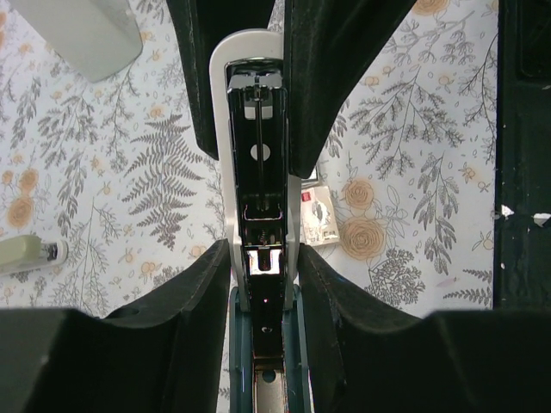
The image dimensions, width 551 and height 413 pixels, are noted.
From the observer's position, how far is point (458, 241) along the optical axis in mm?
288

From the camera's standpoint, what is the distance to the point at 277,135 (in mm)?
100

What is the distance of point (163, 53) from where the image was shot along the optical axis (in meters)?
0.417

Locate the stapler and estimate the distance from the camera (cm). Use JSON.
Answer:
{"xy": [255, 215], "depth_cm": 11.3}

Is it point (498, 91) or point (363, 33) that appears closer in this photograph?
point (363, 33)

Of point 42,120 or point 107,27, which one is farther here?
point 42,120

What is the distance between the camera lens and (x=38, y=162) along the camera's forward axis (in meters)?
0.430

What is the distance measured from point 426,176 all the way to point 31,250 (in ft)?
1.307

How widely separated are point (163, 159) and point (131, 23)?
19.0cm

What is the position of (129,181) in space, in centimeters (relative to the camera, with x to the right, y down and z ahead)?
(-16.0, -3.2, 38.6)

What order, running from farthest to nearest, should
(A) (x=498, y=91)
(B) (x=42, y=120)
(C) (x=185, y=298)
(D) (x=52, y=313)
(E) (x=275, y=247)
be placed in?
(B) (x=42, y=120), (A) (x=498, y=91), (E) (x=275, y=247), (C) (x=185, y=298), (D) (x=52, y=313)

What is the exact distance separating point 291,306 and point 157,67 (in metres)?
0.386

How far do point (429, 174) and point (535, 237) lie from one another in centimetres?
9.7

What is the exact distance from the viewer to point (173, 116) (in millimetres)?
392

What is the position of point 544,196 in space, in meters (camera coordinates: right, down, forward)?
(0.232, -0.011, 0.281)

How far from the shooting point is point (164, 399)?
0.208 ft

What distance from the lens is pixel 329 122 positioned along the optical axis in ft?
0.342

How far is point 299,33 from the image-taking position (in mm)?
87
